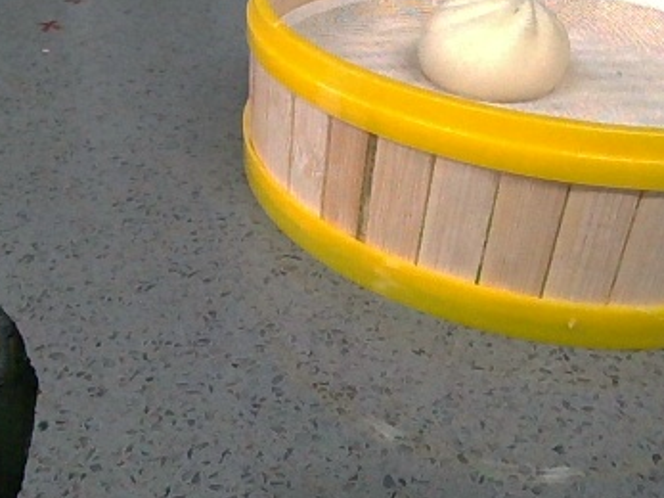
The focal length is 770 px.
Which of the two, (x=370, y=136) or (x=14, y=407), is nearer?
(x=14, y=407)

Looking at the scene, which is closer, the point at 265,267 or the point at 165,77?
the point at 265,267

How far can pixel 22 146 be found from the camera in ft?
0.96

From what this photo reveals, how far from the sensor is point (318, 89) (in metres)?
0.22

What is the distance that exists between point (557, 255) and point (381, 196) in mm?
50

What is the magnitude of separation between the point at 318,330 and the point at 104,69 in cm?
21.1

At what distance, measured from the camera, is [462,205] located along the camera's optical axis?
0.679ft

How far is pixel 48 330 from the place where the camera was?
0.21m

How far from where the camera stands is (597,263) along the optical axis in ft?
0.68

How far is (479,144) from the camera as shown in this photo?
0.19 meters

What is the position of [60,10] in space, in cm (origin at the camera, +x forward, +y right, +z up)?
(43.3, -16.0, 14.0)

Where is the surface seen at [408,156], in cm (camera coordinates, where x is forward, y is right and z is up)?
(20.6, 2.0, 2.5)

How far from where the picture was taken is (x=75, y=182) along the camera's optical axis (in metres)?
0.28

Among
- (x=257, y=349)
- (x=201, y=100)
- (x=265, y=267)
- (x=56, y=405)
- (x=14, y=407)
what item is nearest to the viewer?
(x=14, y=407)

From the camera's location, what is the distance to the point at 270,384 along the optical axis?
0.656ft

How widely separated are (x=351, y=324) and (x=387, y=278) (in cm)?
1.8

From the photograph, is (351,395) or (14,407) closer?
(14,407)

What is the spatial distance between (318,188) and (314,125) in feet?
0.07

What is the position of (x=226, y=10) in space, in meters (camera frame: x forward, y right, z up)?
(0.451, -0.063, 0.144)

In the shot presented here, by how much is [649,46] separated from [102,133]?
24.6 centimetres

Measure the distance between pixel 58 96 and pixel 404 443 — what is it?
0.23 meters

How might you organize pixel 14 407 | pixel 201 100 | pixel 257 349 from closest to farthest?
1. pixel 14 407
2. pixel 257 349
3. pixel 201 100

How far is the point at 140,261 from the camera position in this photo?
23.9 cm
